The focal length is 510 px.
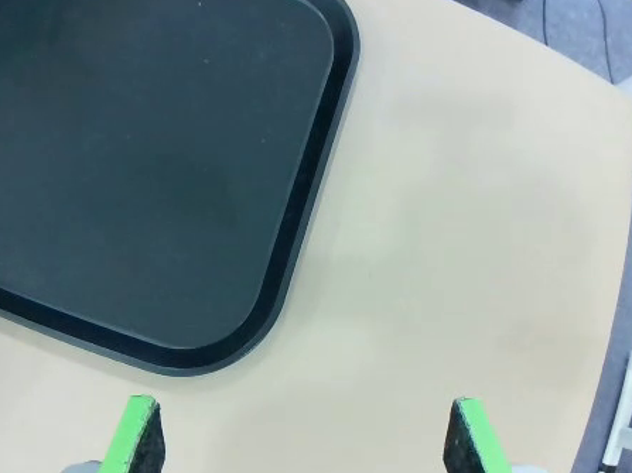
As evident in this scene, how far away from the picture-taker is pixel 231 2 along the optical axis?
12.25 inches

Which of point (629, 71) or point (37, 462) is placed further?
point (629, 71)

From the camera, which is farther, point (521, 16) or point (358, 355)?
point (521, 16)

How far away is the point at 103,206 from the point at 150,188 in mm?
30

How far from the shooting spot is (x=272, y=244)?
295 mm

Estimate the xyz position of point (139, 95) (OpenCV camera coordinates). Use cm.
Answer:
(-10.8, -8.8, 29.4)

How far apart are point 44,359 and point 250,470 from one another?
14.0 centimetres

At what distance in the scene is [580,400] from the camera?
0.321 metres

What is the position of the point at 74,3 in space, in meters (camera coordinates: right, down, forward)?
(-0.162, -0.159, 0.295)

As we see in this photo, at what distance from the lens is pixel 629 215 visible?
0.345m

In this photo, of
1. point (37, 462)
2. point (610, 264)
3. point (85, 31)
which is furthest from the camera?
point (610, 264)

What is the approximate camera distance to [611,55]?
53.65 inches

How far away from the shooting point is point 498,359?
0.314 meters

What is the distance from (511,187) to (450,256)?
6.8 cm

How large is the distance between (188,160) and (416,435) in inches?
8.61

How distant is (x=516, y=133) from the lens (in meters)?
0.336

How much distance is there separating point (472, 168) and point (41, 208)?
0.898 feet

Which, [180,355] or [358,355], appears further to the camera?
[358,355]

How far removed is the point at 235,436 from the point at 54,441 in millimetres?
111

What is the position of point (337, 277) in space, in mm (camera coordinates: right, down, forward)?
(13, 24, 303)

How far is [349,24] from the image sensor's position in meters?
0.310

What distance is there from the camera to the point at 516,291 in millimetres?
321

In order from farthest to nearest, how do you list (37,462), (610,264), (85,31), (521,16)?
(521,16), (610,264), (85,31), (37,462)
